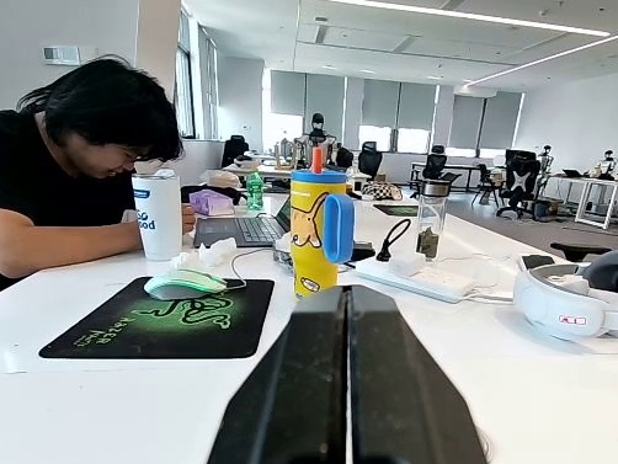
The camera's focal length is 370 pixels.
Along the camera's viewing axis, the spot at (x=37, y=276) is 0.70 m out.
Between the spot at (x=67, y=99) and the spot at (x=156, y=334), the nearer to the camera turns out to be the spot at (x=156, y=334).
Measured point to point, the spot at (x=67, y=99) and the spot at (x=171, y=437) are 0.76 m apart.
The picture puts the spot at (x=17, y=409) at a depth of 0.35 m.
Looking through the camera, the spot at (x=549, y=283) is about 0.50 m away.
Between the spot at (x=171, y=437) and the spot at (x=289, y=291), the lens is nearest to the spot at (x=171, y=437).
